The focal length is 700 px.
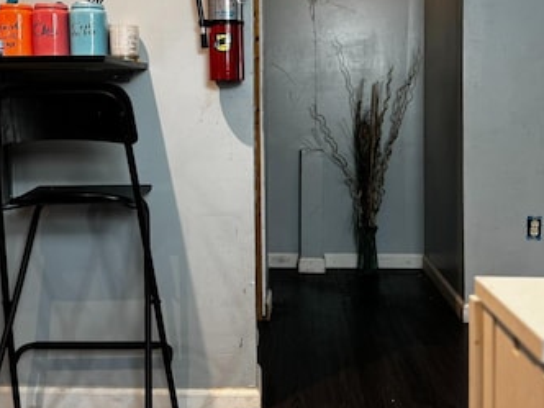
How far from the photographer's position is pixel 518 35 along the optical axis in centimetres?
331

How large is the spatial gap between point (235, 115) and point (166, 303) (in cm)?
67

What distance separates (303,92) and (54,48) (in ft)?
8.38

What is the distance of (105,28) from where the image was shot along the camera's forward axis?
7.10 ft

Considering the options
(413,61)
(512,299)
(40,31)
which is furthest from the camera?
(413,61)

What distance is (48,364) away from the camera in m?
2.41

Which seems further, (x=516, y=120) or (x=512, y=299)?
(x=516, y=120)

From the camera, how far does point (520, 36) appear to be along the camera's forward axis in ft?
10.9

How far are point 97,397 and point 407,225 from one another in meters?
2.66

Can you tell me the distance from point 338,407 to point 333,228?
85.2 inches

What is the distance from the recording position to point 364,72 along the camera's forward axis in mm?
4460

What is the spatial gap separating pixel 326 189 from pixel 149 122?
2.39m

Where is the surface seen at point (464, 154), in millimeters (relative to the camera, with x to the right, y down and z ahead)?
(933, -242, 3415)

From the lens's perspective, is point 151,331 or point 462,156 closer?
point 151,331

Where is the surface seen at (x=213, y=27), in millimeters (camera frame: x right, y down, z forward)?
(-184, -560, 2174)

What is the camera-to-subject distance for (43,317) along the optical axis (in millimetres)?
2386

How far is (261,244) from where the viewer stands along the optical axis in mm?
3237

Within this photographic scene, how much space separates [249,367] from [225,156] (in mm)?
712

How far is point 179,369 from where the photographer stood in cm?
240

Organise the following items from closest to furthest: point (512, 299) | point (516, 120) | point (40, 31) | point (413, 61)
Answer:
point (512, 299), point (40, 31), point (516, 120), point (413, 61)

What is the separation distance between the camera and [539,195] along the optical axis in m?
3.40

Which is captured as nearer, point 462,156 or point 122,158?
point 122,158

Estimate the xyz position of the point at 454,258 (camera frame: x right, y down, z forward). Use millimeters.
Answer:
(936, 271, 3664)
